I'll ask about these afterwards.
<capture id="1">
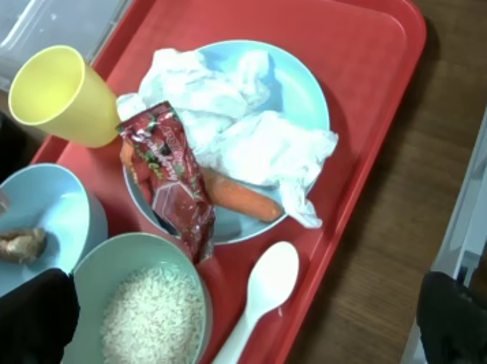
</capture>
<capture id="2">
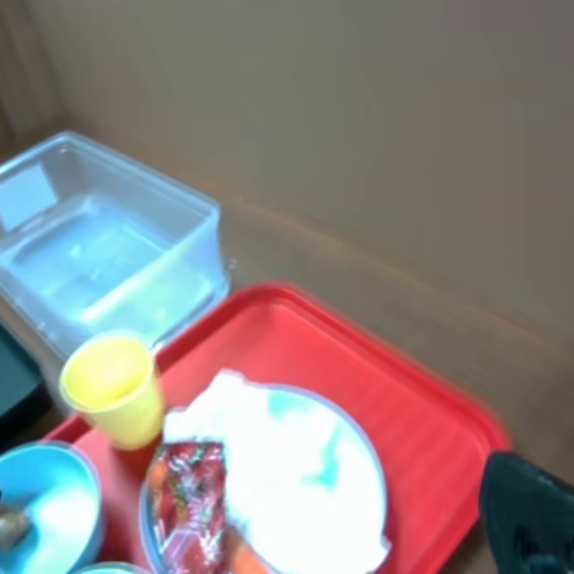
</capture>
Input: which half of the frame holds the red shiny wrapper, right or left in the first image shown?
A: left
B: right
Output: A
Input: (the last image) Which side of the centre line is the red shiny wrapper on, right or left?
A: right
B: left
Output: B
